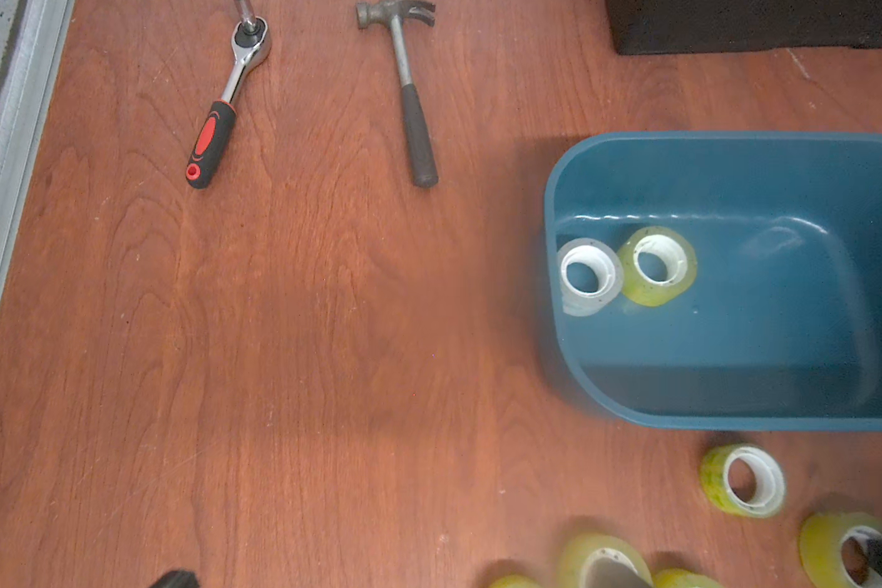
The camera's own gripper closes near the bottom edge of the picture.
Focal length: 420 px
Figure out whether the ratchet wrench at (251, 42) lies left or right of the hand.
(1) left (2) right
1
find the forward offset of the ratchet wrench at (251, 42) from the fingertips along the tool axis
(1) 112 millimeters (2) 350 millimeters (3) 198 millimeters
2
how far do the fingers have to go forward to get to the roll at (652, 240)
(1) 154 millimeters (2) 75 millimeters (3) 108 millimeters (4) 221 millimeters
4
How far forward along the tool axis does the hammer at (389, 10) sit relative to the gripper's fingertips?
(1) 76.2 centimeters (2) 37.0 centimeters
2
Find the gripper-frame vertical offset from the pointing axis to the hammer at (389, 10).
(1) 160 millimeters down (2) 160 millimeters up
2
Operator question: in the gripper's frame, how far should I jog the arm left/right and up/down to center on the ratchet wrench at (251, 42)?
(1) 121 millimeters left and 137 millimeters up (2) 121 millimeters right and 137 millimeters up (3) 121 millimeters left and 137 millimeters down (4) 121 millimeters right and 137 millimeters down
1
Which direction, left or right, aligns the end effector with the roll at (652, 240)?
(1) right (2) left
1
